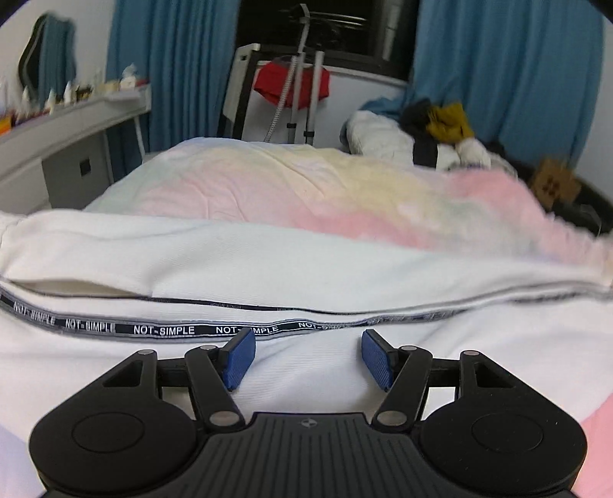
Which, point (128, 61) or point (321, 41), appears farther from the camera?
point (128, 61)

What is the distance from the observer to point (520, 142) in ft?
4.484

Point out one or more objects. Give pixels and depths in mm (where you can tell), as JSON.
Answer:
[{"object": "dark lettered tape", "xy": [164, 330]}, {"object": "pastel bedspread", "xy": [268, 183], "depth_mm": 464}]

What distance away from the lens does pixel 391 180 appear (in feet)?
1.850

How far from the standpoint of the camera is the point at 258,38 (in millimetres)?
1343

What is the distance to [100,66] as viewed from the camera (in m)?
1.165

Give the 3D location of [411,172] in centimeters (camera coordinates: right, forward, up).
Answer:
(23.6, 60.2, 21.7)

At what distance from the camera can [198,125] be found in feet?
5.098

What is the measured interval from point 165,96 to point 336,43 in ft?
3.678

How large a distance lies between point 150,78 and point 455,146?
1.819 m

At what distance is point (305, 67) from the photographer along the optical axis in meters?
1.200

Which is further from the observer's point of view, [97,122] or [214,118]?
[214,118]

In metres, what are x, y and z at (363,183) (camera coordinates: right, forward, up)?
(0.109, 0.538, 0.165)

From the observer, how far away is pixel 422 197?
530 millimetres

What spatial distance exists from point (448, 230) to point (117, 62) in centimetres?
218.4

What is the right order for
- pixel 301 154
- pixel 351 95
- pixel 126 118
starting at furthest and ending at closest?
1. pixel 351 95
2. pixel 126 118
3. pixel 301 154

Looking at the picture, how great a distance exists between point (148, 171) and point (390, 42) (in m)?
1.700

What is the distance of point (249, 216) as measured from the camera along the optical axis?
0.387 m
